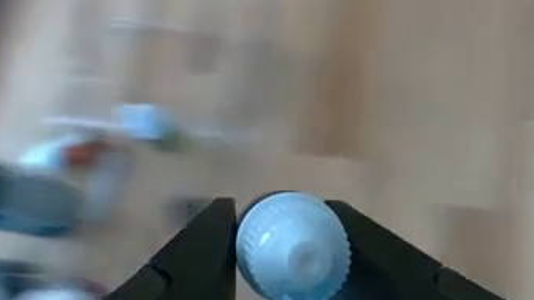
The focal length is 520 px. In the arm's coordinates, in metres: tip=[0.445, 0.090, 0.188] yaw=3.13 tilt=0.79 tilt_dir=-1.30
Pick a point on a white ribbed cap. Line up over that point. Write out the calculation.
White ribbed cap: at (286, 280)
Where the gripper would land: (288, 227)
Offset right in the image ≈ 0.005 m
Offset up in the image ≈ -0.015 m
Image right, in the arm's axes = (cos(yaw), sin(yaw)) = (cos(3.13), sin(3.13)) = (-1.000, 0.012)
Image up, in the arm's axes = (-sin(yaw), cos(yaw)) = (-0.012, -1.000)
Move = offset right × image right + offset up × image up = 0.005 × (-1.000, 0.012) + (-0.015) × (-0.012, -1.000) = (-0.005, 0.015) m
New position = tip + move = (0.445, 0.090) + (-0.005, 0.015) = (0.440, 0.105) m
Length of the move = √((-0.005)² + 0.015²) = 0.016 m
Lined up already (within 0.02 m)? 0.016 < 0.02, so yes
